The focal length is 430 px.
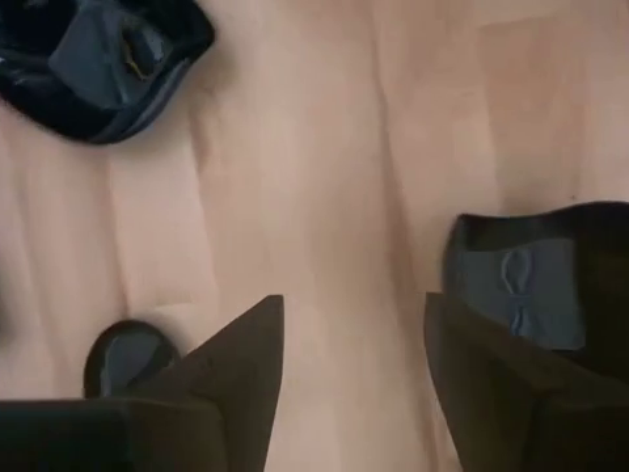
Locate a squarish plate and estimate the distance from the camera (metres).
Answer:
(564, 289), 0.193 metres

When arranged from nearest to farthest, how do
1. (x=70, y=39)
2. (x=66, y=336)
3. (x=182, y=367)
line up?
(x=182, y=367) → (x=70, y=39) → (x=66, y=336)

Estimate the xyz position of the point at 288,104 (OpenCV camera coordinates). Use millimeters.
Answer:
(-12, -61, 198)

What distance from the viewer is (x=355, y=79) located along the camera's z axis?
196mm

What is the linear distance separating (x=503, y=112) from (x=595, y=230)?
6.7cm

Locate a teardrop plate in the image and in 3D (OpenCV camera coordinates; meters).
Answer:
(127, 357), at (-0.088, 0.057, 0.201)

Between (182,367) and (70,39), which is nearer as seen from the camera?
(182,367)

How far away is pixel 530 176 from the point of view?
194mm

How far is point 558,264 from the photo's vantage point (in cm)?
19.2

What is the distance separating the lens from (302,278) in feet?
0.662

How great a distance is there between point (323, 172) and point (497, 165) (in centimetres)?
8.0

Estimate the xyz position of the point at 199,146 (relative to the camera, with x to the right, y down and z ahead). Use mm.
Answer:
(-54, -42, 201)

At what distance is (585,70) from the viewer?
19.0 cm

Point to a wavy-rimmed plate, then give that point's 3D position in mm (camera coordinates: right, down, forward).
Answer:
(85, 59), at (-99, -76, 185)

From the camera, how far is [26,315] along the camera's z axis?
8.27 inches

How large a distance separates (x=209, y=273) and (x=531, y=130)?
0.163 meters

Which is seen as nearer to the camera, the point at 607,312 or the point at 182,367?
the point at 182,367

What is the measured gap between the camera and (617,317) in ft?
0.630

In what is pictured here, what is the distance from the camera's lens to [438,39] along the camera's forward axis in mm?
193

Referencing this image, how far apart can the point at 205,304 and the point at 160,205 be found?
5.2 cm
